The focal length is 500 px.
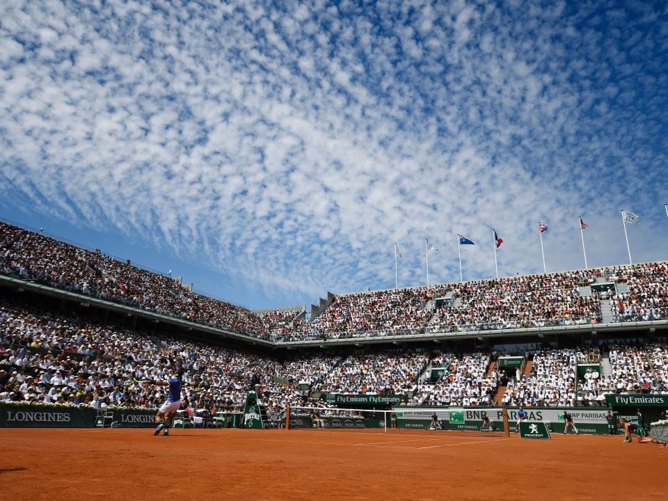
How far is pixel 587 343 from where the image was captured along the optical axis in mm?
42528

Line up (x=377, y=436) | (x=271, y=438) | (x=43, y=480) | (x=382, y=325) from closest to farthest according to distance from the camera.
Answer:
1. (x=43, y=480)
2. (x=271, y=438)
3. (x=377, y=436)
4. (x=382, y=325)

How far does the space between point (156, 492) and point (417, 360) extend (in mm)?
43945

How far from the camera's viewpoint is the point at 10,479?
555 cm

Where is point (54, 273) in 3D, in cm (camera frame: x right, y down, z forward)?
(-2014, 164, 3600)

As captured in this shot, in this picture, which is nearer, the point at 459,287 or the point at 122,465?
the point at 122,465

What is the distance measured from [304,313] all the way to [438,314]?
728 inches

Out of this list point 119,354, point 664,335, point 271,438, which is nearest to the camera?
point 271,438

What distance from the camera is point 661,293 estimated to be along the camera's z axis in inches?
1639

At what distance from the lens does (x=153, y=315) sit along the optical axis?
41.9 metres

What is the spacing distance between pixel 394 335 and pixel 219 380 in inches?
697

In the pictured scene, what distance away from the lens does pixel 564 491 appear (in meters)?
6.33

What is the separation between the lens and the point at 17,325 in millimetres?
29065

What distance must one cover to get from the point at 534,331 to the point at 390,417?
1440 cm

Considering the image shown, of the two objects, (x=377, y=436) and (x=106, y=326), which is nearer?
(x=377, y=436)

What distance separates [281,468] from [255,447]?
6011mm

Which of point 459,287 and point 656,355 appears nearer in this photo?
point 656,355

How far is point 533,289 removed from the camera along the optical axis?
4891 cm

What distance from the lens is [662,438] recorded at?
22605 millimetres

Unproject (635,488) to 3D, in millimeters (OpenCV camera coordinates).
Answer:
(4090, 3232, 6731)

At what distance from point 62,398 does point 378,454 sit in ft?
63.9

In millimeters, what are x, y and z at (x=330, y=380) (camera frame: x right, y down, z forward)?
(-365, 12806, 48843)

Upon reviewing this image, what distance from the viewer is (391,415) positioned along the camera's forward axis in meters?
40.3
